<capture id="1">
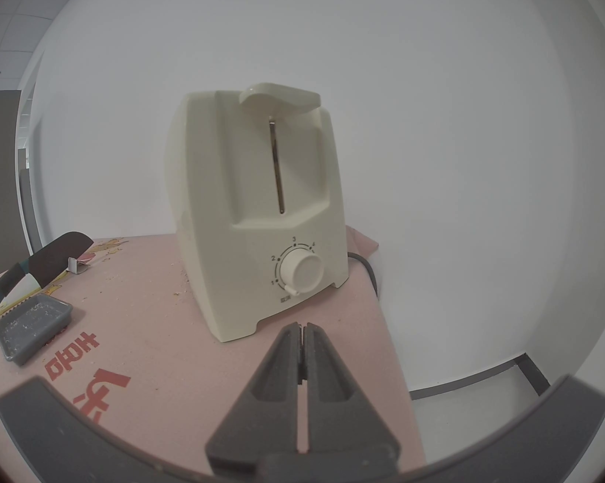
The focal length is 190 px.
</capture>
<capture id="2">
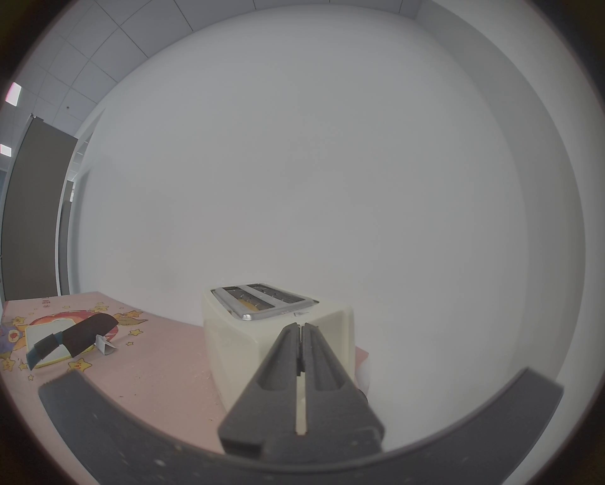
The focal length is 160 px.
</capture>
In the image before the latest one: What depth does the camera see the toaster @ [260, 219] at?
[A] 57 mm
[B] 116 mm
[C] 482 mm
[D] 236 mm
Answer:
B
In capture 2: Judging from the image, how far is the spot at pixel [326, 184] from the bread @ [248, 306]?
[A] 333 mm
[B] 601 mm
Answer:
A
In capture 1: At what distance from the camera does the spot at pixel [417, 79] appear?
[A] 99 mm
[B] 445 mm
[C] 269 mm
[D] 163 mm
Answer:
C
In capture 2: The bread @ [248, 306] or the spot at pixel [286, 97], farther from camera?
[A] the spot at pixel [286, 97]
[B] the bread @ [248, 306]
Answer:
A
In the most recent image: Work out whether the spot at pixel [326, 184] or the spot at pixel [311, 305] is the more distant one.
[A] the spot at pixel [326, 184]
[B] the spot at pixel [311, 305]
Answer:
A
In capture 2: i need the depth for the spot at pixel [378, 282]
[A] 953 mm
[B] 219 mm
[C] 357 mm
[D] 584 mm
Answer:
C
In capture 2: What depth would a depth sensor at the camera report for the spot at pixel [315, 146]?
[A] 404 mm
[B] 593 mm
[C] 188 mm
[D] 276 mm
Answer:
A
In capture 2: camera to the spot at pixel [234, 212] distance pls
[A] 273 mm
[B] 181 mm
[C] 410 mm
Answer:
C
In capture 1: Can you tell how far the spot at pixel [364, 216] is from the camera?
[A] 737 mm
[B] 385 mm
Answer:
B
